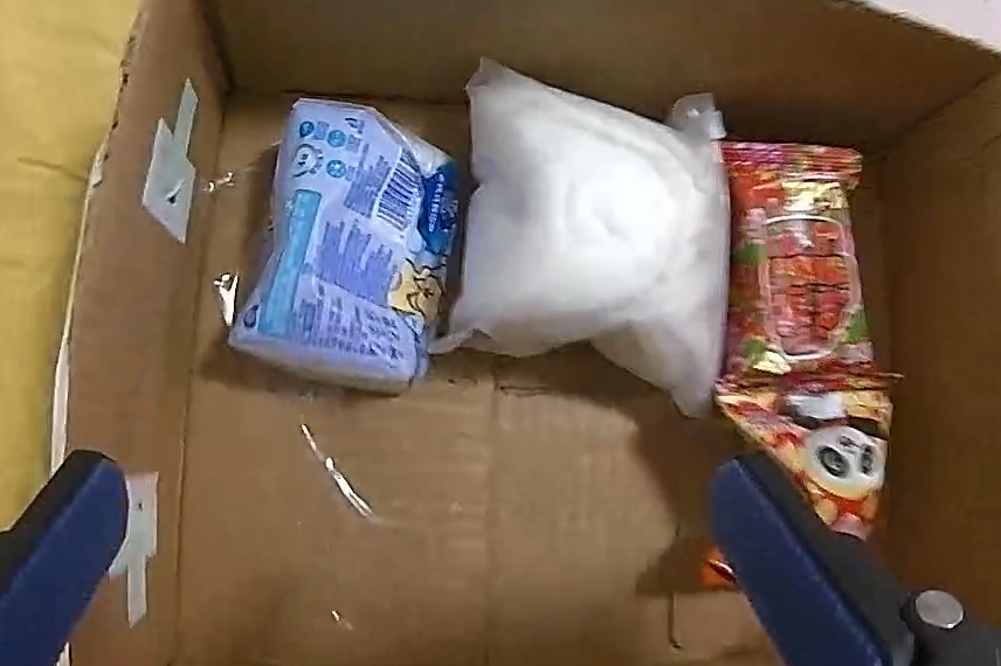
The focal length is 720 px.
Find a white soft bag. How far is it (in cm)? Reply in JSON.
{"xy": [587, 228], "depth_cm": 22.6}
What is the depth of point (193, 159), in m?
0.25
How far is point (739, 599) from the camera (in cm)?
24.9
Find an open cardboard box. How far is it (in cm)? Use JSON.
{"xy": [984, 339], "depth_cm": 22.3}
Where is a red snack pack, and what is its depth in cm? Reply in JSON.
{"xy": [796, 248], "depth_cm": 25.6}
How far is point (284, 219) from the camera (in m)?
0.23
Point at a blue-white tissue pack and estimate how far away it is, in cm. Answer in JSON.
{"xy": [346, 257], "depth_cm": 23.9}
